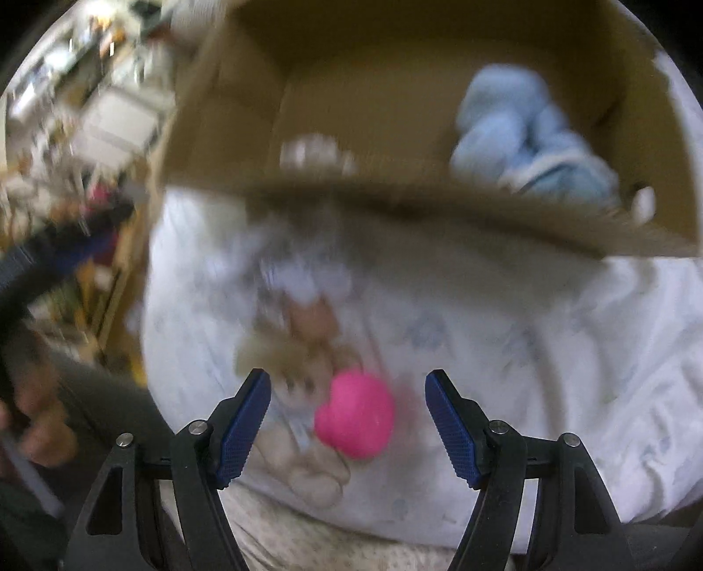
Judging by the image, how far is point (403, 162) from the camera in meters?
0.16

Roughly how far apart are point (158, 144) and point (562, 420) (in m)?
2.73

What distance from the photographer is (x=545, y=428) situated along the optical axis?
11.1 centimetres

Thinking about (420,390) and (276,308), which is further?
(276,308)

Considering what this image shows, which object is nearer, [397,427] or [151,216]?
[397,427]

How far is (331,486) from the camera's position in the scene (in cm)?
15.3

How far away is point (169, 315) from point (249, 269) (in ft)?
0.42

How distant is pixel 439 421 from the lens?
9.4 centimetres

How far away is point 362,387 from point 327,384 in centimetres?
4.3

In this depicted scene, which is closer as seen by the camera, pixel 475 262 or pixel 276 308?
pixel 475 262

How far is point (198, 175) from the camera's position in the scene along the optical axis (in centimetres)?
16.0

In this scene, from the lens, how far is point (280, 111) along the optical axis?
205 mm

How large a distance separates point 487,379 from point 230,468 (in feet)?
0.43

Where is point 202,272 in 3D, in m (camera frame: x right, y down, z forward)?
(-0.141, -0.031, 0.231)

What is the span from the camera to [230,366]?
19.8cm

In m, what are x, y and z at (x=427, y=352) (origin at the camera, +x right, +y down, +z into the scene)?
(0.044, 0.027, 0.147)

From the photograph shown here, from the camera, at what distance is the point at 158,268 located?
0.860 feet

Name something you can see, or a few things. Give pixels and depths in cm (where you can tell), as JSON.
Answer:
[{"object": "doll", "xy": [307, 346], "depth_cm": 16.0}, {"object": "box", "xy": [395, 201]}, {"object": "blue plush", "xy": [532, 136], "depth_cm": 10.0}, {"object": "pink heart", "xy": [356, 415], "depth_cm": 12.3}]
